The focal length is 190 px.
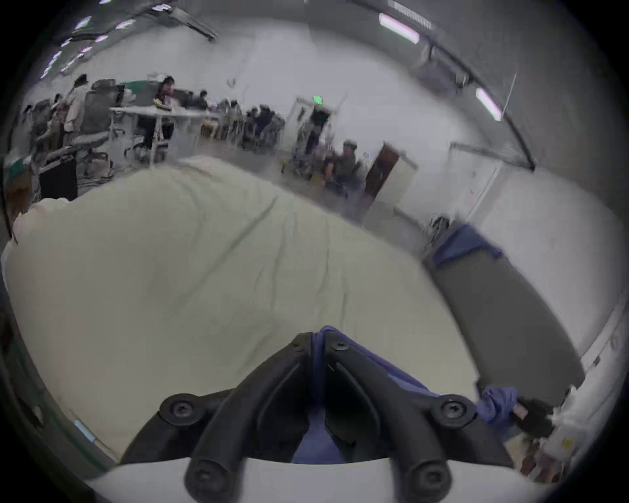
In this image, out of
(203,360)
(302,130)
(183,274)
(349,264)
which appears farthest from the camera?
(302,130)

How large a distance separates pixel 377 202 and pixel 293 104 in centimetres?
475.9

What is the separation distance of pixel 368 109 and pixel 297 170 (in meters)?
4.12

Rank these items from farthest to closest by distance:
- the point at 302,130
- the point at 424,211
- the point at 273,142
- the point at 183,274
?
the point at 424,211, the point at 273,142, the point at 302,130, the point at 183,274

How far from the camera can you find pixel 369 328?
56.9cm

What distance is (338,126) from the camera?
18.431 feet

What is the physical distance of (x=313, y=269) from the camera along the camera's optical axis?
0.68 metres

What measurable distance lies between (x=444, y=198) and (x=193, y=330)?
893.9cm

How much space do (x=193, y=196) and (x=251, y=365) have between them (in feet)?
2.29

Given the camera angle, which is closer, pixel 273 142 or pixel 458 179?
pixel 273 142

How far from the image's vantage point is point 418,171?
6.18 m

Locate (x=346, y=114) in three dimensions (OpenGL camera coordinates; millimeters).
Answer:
(1097, 4829, -5345)

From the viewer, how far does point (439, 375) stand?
50.3 cm

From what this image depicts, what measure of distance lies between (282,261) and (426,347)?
2.188 feet

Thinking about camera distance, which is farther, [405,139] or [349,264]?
[405,139]

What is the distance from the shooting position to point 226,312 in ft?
1.29

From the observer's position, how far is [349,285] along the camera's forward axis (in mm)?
706

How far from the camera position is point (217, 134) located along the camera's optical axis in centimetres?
383.4

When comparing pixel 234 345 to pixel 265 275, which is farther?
pixel 265 275

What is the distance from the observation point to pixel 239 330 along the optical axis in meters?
0.37

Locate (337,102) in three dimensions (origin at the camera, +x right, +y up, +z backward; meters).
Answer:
(0.806, 5.216, -5.130)

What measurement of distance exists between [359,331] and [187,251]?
0.57 meters

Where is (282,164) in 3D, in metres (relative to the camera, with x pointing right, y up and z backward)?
(-0.809, 2.164, -4.271)
